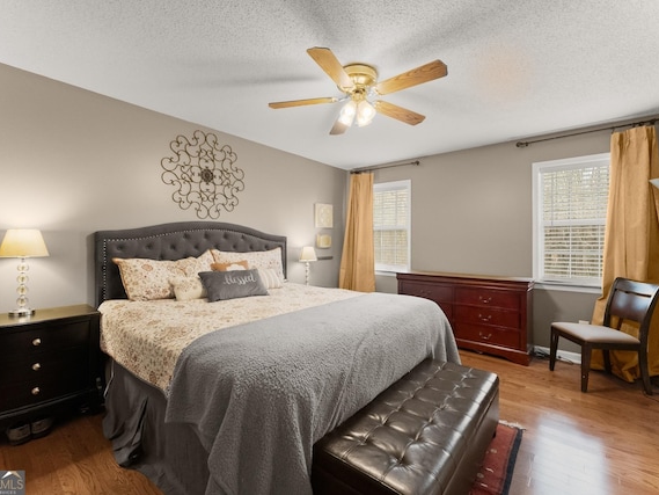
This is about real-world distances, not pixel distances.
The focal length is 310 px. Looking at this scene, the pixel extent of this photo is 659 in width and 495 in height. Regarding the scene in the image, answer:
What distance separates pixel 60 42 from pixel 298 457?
2694 mm

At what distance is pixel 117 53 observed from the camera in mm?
2016

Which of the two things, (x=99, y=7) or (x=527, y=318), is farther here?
(x=527, y=318)

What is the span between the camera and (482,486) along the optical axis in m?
1.63

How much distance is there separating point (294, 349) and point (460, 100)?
2.51 m

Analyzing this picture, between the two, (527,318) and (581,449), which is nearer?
(581,449)

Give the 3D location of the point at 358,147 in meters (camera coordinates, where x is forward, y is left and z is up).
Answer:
(4.01, -0.37, 1.29)

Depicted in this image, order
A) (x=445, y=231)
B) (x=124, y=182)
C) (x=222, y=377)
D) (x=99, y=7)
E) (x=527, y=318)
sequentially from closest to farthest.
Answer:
(x=222, y=377) < (x=99, y=7) < (x=124, y=182) < (x=527, y=318) < (x=445, y=231)

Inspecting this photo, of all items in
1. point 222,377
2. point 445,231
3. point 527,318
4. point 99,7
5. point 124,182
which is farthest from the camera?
point 445,231

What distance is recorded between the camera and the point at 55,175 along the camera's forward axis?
2.36 m

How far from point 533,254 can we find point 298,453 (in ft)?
11.6

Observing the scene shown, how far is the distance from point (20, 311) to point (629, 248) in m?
5.00

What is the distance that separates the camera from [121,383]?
6.68 feet

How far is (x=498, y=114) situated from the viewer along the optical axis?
297cm

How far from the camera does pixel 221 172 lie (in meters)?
3.47

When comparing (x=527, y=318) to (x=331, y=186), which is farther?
(x=331, y=186)

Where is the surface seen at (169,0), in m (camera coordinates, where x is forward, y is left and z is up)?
(1.58, 0.82, 1.27)

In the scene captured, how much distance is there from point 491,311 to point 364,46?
2.93 metres

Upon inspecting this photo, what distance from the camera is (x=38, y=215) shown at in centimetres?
229

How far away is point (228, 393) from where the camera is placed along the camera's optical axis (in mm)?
1188

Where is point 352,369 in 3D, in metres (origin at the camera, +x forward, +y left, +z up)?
(1.48, -0.11, -0.58)

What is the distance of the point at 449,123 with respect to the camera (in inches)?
126

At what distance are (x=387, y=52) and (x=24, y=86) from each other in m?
2.62
